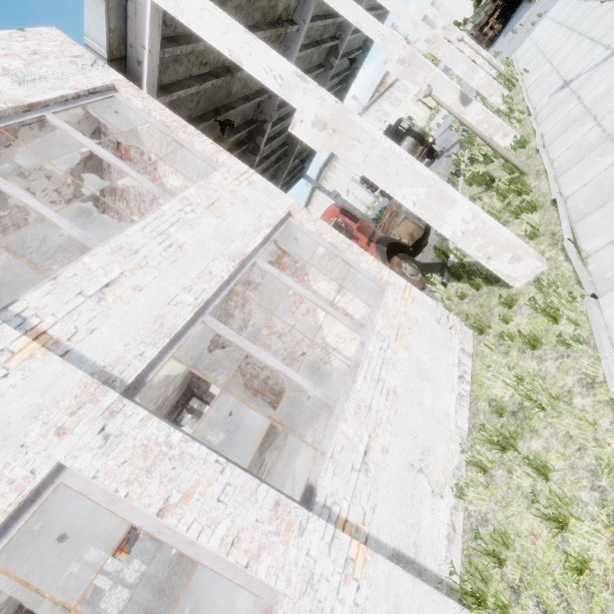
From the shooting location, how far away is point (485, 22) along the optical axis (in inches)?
1357

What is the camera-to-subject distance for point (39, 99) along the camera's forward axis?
4433 millimetres

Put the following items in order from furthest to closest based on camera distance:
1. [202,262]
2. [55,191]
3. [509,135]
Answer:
[509,135] > [55,191] > [202,262]

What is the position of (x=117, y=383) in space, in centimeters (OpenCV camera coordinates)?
(-181, 73, 309)

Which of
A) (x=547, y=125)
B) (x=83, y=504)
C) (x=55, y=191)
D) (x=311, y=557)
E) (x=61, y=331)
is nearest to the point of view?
(x=311, y=557)

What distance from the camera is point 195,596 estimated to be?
7.07 metres

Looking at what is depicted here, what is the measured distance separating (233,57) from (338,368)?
649cm

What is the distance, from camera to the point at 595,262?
448 centimetres

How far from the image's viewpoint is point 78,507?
7106 millimetres

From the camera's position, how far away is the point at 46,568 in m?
8.64

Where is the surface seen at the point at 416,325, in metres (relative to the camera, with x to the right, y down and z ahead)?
(1.86, 0.31, 5.44)

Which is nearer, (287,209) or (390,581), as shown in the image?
(390,581)

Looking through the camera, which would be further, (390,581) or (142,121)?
(142,121)

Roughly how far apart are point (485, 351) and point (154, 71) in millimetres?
7735

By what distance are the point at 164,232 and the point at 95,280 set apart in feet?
3.52

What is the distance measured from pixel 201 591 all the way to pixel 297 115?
9.60m

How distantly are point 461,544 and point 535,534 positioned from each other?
0.92m

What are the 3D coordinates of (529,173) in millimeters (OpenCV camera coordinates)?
(5602, -3353, 7979)

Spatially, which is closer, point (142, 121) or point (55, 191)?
point (142, 121)

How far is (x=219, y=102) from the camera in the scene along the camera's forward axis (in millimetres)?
9775

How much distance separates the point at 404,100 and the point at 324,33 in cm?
4235

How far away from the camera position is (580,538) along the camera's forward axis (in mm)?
2815

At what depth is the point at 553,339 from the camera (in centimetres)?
434
